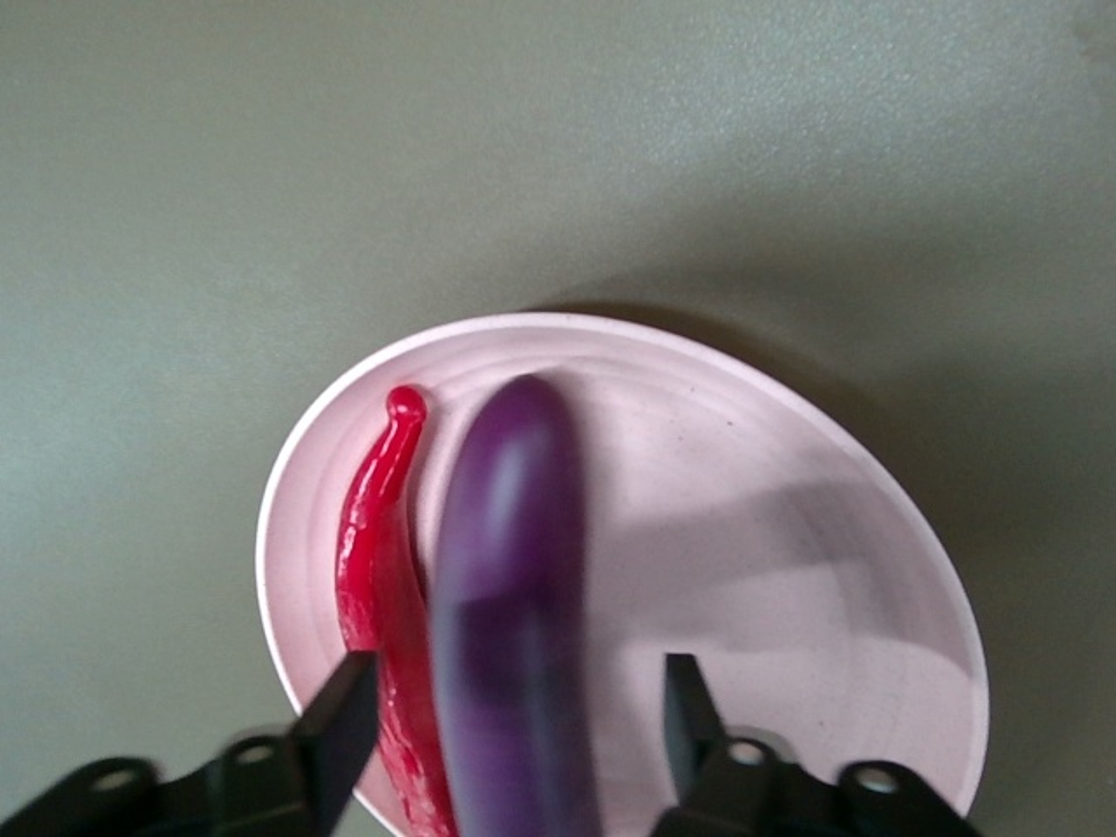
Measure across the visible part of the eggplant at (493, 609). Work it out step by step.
Real span ~ 4.2 cm
Opposite edges: (428, 613), (583, 605)
Apparent span = sqrt((583 - 428)**2 + (613 - 605)**2) = 155 px
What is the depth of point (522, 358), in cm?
16.5
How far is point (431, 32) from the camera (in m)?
0.159
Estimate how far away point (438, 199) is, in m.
0.172
